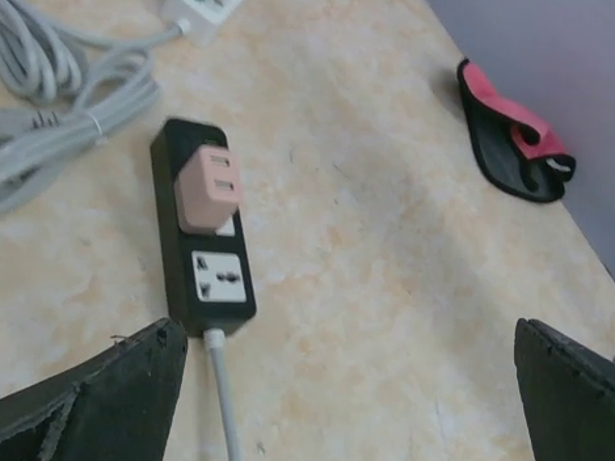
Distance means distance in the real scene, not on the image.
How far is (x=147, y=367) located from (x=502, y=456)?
1.462 ft

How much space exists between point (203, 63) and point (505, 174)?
0.400m

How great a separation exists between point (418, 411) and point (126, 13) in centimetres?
40.9

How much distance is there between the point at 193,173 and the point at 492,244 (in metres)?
0.389

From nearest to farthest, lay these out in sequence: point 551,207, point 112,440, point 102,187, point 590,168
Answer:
point 112,440 < point 102,187 < point 551,207 < point 590,168

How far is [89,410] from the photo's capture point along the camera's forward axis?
9.6 cm

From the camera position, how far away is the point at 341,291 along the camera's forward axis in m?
0.471

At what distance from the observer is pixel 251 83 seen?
0.535m

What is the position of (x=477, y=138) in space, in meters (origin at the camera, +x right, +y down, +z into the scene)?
(0.217, -0.117, 0.711)

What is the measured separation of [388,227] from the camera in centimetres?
54.4

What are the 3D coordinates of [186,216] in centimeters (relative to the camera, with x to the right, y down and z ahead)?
(-7.6, -0.8, 36.6)

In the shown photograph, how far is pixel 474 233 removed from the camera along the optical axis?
616 millimetres

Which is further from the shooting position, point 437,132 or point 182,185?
point 437,132

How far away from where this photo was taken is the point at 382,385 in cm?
44.4

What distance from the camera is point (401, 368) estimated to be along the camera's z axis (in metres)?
0.464

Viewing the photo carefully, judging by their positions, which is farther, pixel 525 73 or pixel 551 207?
pixel 525 73

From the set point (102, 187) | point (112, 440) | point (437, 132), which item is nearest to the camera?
point (112, 440)

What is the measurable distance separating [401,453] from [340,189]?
0.240m

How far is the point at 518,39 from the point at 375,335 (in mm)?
588

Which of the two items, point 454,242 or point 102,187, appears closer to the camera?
point 102,187

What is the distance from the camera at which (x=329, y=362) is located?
1.409ft

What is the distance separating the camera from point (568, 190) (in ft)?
2.775

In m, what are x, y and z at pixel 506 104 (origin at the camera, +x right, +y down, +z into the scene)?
(0.260, -0.164, 0.728)
